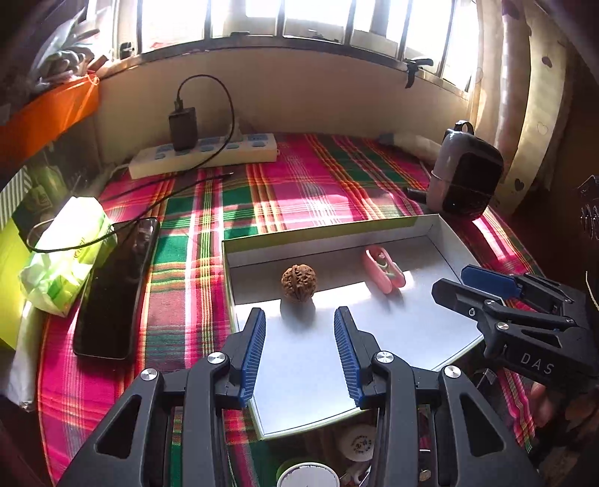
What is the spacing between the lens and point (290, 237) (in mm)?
196

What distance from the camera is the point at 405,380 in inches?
2.50

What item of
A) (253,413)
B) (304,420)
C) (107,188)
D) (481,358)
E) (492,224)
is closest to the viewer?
(253,413)

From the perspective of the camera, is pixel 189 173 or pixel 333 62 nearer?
pixel 189 173

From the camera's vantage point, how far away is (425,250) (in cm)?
24.2

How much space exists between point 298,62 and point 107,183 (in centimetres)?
42.3

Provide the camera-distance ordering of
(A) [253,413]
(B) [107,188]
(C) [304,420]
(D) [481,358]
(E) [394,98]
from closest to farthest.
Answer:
(A) [253,413] → (C) [304,420] → (D) [481,358] → (B) [107,188] → (E) [394,98]

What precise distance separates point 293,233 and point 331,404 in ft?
0.453

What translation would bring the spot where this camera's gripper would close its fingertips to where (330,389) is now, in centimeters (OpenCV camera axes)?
(2.2, 5.9, 1.0)

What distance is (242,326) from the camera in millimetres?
165

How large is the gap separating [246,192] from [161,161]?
0.550 feet

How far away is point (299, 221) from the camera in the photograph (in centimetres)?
25.4

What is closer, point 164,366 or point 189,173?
point 164,366

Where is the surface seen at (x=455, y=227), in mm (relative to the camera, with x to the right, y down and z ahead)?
(234, -40, 286)

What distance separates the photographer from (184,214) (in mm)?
247

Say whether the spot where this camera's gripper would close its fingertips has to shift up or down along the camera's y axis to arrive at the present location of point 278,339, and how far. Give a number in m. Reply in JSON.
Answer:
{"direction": "down", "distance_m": 0.028}

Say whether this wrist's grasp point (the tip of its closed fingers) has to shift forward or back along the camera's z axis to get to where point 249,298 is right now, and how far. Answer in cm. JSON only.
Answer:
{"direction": "forward", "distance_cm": 5.2}

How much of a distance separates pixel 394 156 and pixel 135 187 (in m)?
0.496

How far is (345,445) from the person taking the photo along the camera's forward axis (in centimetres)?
10.2

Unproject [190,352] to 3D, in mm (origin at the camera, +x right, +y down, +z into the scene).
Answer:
(-82, 73, 148)

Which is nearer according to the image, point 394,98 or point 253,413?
point 253,413

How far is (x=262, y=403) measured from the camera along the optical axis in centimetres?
13.0

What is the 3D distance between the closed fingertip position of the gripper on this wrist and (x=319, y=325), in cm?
5.1

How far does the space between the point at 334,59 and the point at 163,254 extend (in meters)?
0.460

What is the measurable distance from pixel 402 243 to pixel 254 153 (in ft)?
0.825

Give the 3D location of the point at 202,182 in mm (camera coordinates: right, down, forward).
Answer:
(-138, -103, 297)

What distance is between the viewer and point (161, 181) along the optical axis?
29.6 centimetres
